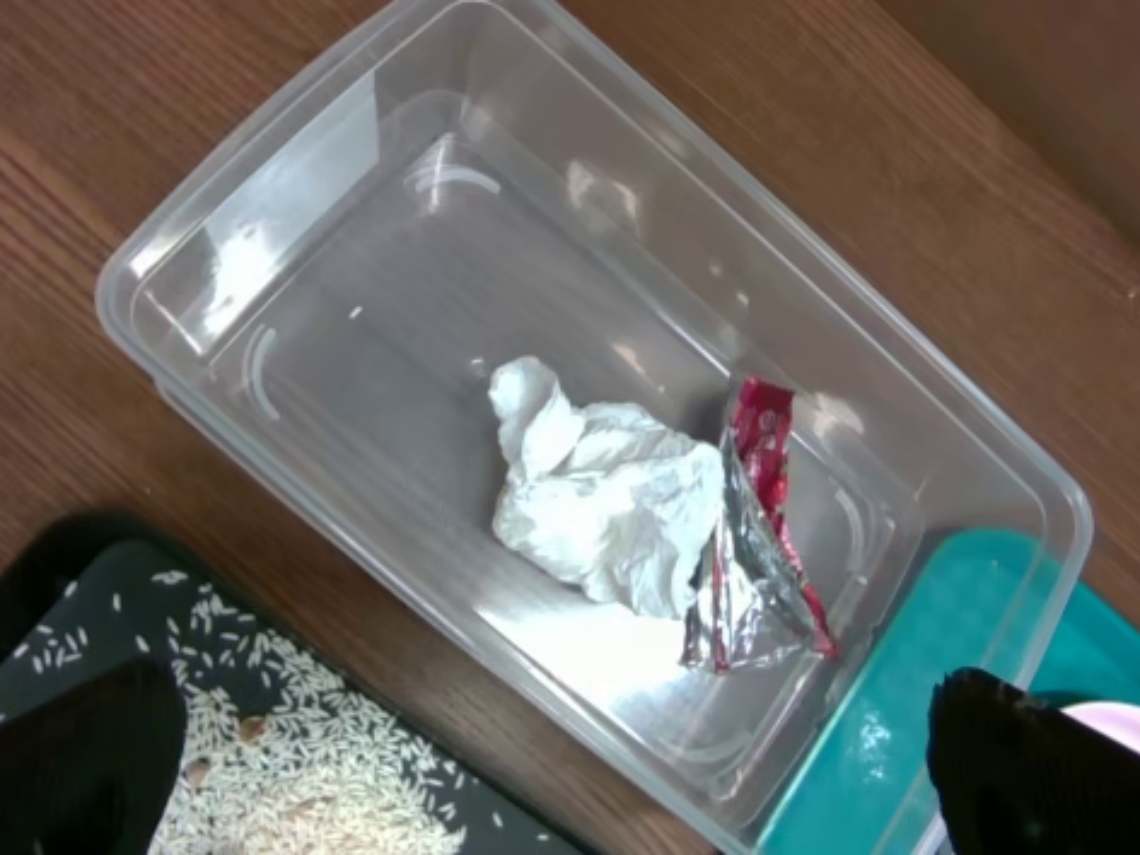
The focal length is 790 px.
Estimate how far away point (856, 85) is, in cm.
43.4
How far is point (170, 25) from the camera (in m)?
0.345
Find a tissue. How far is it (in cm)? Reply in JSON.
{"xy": [614, 481], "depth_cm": 31.6}
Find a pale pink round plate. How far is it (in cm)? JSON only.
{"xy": [1133, 725], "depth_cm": 38.4}
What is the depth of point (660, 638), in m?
0.348
